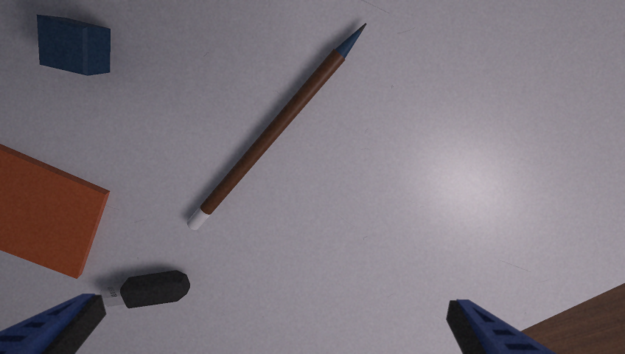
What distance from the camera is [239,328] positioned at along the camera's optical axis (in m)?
0.230

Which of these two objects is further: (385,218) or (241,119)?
(385,218)

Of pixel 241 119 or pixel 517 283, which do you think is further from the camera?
pixel 517 283

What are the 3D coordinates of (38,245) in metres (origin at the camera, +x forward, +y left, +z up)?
(0.198, 0.162, -0.040)

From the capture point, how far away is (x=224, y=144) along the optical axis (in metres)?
0.182

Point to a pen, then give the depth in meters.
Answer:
(274, 129), 0.171 meters

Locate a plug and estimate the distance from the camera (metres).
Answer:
[147,290], 0.200 metres

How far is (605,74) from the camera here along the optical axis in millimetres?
170

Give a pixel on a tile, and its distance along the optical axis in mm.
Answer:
(47,213), 191 mm

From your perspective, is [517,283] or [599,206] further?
[517,283]

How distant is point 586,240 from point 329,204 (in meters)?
0.161

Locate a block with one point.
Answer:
(74, 45)

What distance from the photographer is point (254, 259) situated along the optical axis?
0.687 ft

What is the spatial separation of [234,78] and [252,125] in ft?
0.083

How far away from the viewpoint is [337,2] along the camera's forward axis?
0.514 ft

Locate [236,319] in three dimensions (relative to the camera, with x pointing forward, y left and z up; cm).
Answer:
(22.7, 5.1, -9.7)

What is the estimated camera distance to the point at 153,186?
0.191 meters

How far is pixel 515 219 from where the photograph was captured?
200 mm

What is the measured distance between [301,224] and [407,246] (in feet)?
0.221

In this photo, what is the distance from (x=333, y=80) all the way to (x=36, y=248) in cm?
20.0

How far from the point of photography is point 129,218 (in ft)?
0.649
